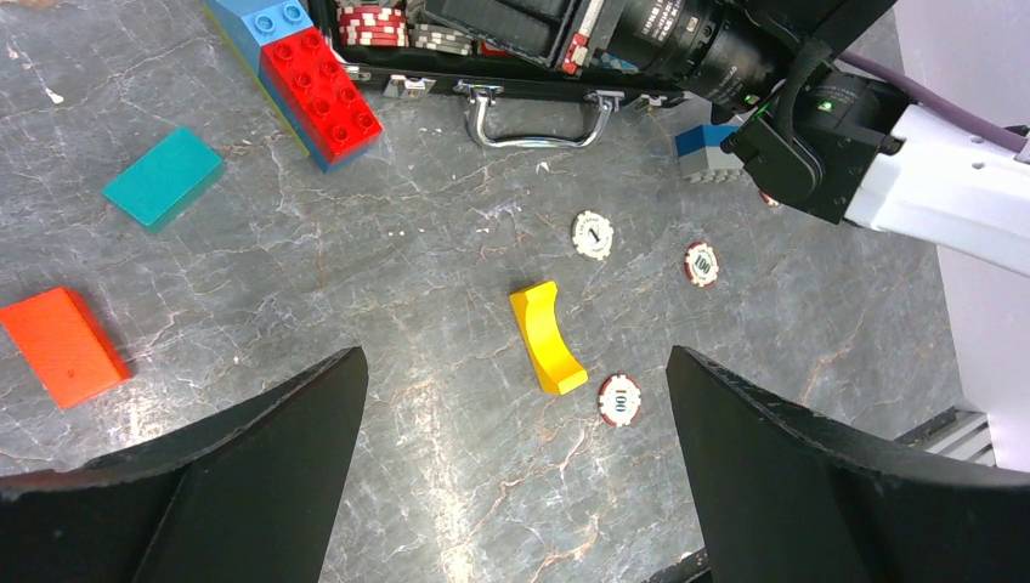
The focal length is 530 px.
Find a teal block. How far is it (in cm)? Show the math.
Position in the image: (176, 170)
Edge pixels: (127, 213), (205, 145)
Span in the image = √((205 - 127)² + (213 - 145)²) = 103 px
Real span ≈ 5.0 cm
Distance from the camera = focal length · real span / span in the image = 530 · 5.0 / 103 = 25.7 cm
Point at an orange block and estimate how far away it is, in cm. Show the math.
Position in the image: (51, 324)
Edge pixels: (32, 297), (97, 394)
Span in the image = √((97 - 32)² + (394 - 297)²) = 117 px
Real span ≈ 5.1 cm
Distance from the camera = focal length · real span / span in the image = 530 · 5.1 / 117 = 23.1 cm
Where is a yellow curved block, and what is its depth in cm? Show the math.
Position in the image: (559, 371)
Edge pixels: (531, 287), (568, 392)
Span in the image = √((568 - 531)² + (392 - 287)²) = 111 px
Real span ≈ 7.7 cm
Distance from the camera = focal length · real span / span in the image = 530 · 7.7 / 111 = 36.8 cm
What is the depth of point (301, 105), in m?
0.274
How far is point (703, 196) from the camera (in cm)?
48.0
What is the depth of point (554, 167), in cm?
40.4
